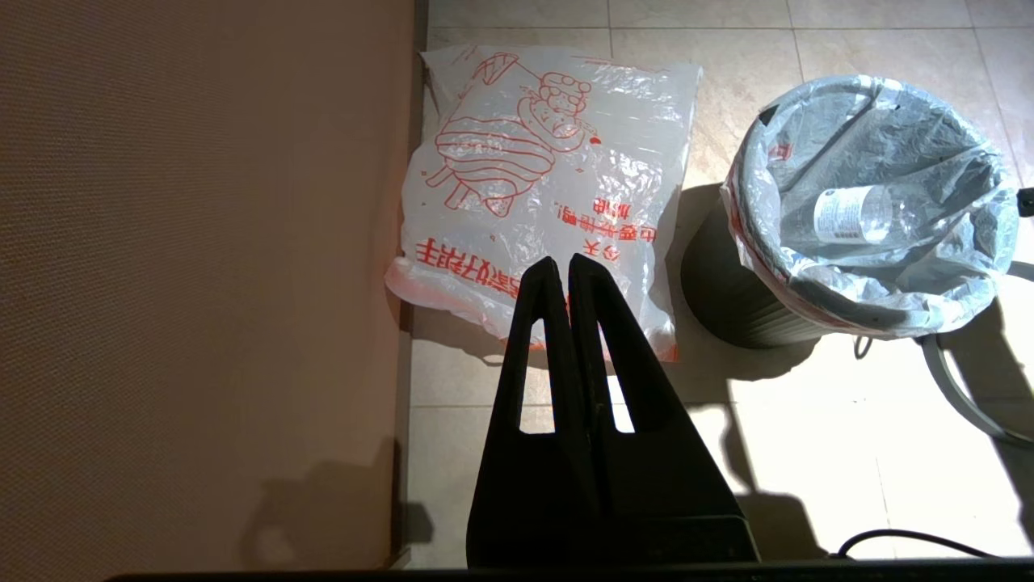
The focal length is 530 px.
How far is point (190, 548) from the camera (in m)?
0.253
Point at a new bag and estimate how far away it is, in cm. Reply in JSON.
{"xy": [542, 177], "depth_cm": 68.5}
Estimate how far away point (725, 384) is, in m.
0.738
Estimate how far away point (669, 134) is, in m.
0.775
